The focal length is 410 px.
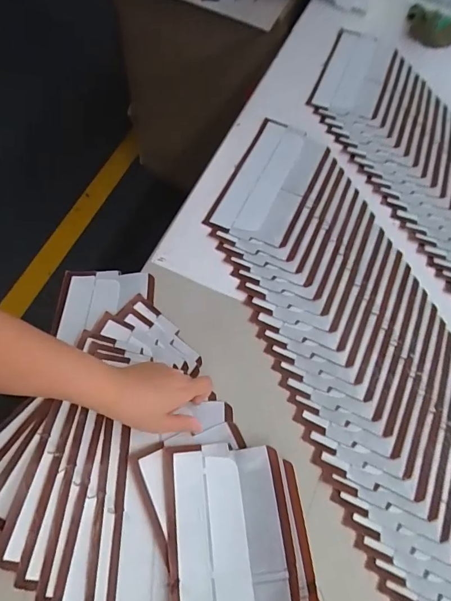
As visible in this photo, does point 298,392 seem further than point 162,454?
Yes

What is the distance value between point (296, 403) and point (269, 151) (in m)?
0.397

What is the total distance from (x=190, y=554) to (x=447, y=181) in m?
0.638

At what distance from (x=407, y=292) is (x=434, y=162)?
250mm

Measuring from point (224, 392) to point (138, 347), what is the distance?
4.75 inches

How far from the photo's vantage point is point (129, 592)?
39.7 centimetres

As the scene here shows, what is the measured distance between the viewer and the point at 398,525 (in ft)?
1.441

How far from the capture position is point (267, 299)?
54.9cm

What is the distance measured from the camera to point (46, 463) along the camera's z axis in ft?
1.422

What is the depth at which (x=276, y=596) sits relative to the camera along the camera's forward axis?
1.255 ft

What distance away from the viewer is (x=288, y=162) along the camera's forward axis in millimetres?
648

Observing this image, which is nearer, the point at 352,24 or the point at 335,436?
the point at 335,436

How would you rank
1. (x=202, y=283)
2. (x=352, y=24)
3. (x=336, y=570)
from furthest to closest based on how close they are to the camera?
(x=352, y=24), (x=202, y=283), (x=336, y=570)

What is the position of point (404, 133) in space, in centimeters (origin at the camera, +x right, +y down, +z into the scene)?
(30.3, -28.3, 68.9)

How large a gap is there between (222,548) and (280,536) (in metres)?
0.061

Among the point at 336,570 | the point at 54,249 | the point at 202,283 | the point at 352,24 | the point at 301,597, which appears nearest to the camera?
the point at 301,597

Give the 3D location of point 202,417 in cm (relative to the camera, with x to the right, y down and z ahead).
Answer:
(-2.7, 13.6, 47.4)

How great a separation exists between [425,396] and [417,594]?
20.5 centimetres

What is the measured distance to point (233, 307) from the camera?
54.5 centimetres

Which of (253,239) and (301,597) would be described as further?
(253,239)

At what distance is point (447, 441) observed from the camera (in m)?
0.475

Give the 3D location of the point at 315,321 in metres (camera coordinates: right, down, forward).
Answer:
(0.118, 0.028, 0.534)

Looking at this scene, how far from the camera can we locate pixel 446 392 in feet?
1.649
